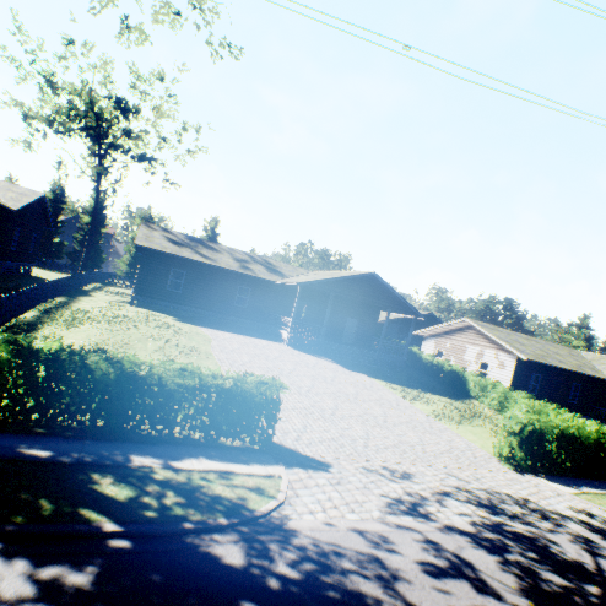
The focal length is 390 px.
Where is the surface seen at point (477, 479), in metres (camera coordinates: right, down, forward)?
(5.58, 5.65, 12.34)

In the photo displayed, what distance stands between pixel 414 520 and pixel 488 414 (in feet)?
63.2

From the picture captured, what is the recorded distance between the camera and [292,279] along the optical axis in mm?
30277

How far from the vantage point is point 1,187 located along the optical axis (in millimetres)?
28244

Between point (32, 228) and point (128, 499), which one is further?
point (32, 228)

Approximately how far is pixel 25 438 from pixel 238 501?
14.7ft

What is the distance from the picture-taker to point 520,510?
1046 centimetres

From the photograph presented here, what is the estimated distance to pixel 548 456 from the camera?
14.8 metres

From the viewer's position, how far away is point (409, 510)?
29.0 ft

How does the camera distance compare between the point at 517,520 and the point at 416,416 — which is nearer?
the point at 517,520

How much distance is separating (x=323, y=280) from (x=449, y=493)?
1791 cm

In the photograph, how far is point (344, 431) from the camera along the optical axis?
13.6 metres

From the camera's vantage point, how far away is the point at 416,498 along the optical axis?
9.58m

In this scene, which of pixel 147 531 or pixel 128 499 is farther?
pixel 128 499

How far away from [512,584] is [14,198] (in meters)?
33.1

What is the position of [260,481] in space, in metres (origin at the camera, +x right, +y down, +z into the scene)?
(-0.91, 3.88, 8.40)

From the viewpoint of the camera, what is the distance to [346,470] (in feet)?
34.1

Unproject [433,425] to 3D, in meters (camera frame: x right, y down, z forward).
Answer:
(5.90, 5.55, 17.53)

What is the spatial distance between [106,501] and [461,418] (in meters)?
17.5

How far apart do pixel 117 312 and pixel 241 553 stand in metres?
18.9

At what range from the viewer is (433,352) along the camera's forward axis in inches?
1430

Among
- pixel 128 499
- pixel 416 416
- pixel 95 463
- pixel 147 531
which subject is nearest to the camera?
pixel 147 531

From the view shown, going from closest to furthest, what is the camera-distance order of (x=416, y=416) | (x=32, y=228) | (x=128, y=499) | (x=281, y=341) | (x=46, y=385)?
(x=128, y=499) < (x=46, y=385) < (x=416, y=416) < (x=281, y=341) < (x=32, y=228)
